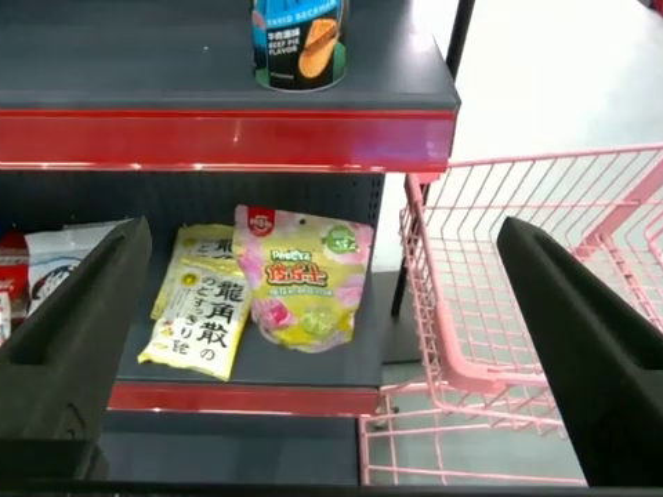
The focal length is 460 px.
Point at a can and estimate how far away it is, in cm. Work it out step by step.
Position in the image: (299, 46)
Endpoints: (253, 45), (344, 45)
Apparent span = 344 - 253 = 91 px
Real span ≈ 6.0 cm
Depth = focal length · real span / apparent span = 460 · 6.0 / 91 = 30.3 cm
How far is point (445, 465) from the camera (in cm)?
97.6
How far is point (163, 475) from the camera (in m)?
0.910
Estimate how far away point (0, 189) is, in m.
0.768
